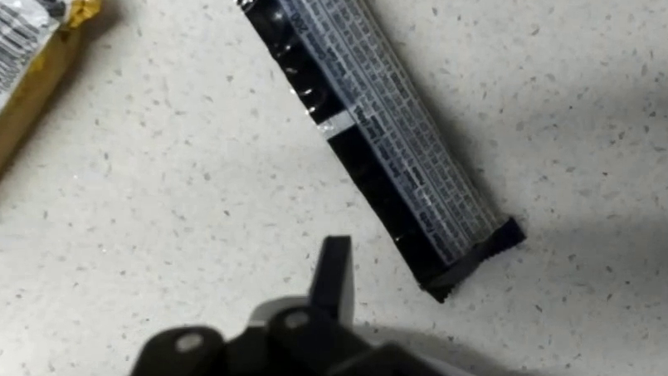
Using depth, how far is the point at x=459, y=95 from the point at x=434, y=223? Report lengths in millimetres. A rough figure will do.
Approximately 49 mm.
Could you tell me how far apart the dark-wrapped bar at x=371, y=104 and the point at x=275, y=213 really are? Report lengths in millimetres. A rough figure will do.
Approximately 67 mm.
